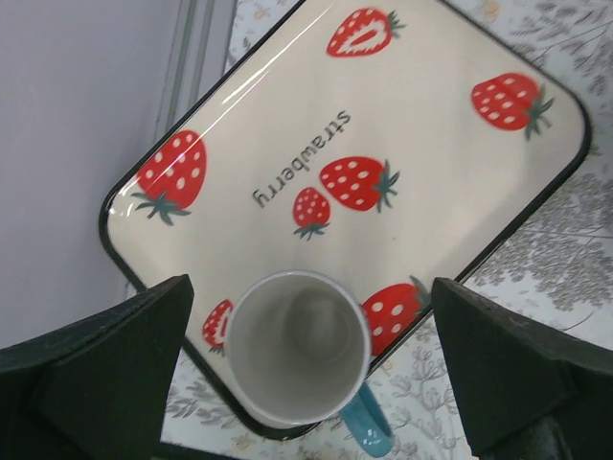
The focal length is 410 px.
Q: Looking at this photo, is the surface at (266, 96) or the white cup seen at (296, 346) farther from where the picture was taken?
A: surface at (266, 96)
Q: Could you estimate how far the surface at (350, 36) is from the camera (millimeters)?
A: 363
Q: When you look at this photo, can you tell me which of the two, the surface at (558, 185) or the surface at (244, 175), is positioned farther away from the camera that took it?
A: surface at (244, 175)
Q: Estimate the camera's range to the strawberry tray seen at (444, 57). Give it in millimeters.
A: 342
Q: Let me know the depth of the surface at (357, 195). Give it in millimeters.
A: 338
Q: depth from camera for the surface at (218, 80)
Give it in millimeters.
A: 396
Q: i need the depth for the surface at (550, 407)
Give it in millimeters.
A: 73
